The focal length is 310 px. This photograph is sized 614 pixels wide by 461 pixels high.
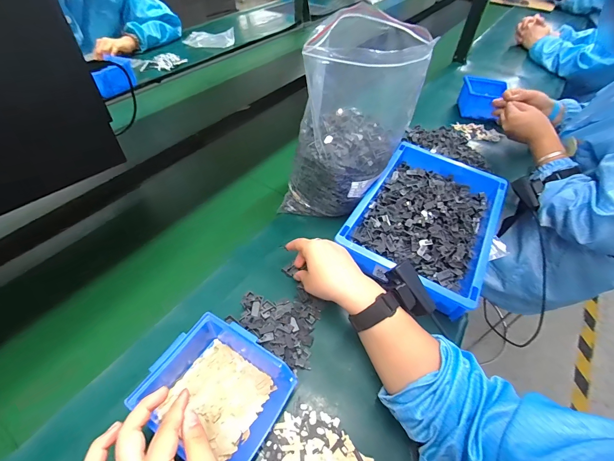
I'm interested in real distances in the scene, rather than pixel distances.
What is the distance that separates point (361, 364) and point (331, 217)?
25.7 centimetres

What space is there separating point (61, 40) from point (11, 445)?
54.1 centimetres

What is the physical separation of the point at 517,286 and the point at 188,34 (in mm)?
1410

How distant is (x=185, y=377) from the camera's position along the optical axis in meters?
0.380

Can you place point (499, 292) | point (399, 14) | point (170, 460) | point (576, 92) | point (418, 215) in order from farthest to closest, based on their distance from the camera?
point (399, 14)
point (576, 92)
point (499, 292)
point (418, 215)
point (170, 460)

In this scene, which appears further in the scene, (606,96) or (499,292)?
(499,292)

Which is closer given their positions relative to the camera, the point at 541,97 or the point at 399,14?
the point at 541,97

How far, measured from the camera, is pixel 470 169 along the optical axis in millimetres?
601

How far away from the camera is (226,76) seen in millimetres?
962

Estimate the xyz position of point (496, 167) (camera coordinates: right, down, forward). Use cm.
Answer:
(45.3, -14.9, 73.8)

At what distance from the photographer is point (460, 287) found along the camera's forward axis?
472mm

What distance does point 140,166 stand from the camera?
29.50 inches

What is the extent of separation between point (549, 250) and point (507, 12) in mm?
1691

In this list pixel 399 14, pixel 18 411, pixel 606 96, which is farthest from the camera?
pixel 399 14

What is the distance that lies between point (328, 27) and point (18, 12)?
1.414ft

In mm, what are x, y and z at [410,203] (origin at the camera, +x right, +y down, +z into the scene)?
(185, -48, 556)

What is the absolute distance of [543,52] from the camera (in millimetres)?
1171

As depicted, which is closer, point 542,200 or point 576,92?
point 542,200

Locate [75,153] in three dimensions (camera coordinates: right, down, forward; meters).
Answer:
(-0.417, -0.138, 0.557)

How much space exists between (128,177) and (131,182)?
1.2cm

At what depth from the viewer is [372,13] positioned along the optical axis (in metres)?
0.428

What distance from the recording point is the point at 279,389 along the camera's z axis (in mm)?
374

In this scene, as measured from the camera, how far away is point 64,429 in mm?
351
